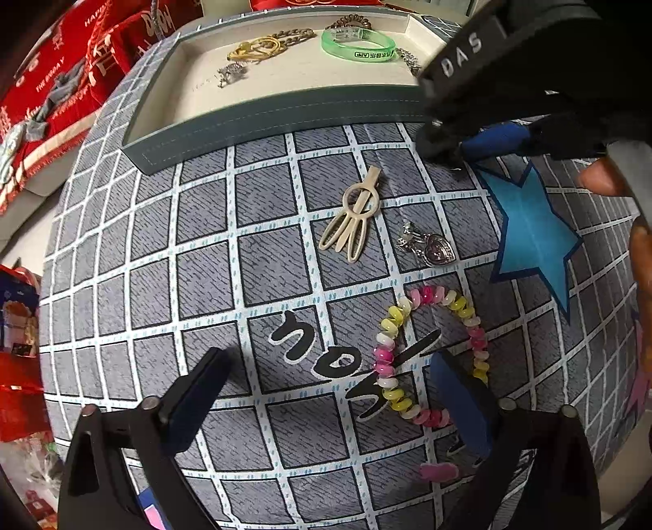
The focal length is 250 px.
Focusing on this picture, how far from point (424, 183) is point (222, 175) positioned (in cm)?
12.5

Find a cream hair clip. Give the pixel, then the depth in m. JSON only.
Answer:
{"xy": [355, 220], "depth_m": 0.129}

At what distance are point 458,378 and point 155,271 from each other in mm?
164

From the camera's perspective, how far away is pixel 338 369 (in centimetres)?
11.4

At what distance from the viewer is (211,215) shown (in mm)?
131

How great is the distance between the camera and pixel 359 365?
0.377 ft

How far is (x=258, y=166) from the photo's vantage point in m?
0.139

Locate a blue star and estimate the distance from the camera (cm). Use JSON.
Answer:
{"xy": [530, 228], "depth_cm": 13.7}

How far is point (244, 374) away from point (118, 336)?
0.091 metres

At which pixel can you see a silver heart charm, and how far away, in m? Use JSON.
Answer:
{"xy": [430, 247], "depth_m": 0.125}

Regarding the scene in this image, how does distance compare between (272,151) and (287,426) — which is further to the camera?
(272,151)

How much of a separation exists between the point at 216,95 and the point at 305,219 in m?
0.149

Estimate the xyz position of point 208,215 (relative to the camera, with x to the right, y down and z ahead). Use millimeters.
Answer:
(-70, -37, 131)

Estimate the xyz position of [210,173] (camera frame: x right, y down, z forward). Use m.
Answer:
(-0.076, -0.067, 0.138)

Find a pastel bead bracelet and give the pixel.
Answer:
[432, 355]

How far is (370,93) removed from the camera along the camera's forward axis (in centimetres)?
12.2

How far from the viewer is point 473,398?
7.0 centimetres

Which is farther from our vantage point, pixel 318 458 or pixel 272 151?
pixel 272 151

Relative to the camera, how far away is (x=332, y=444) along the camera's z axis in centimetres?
10.5

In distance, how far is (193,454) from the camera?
100mm
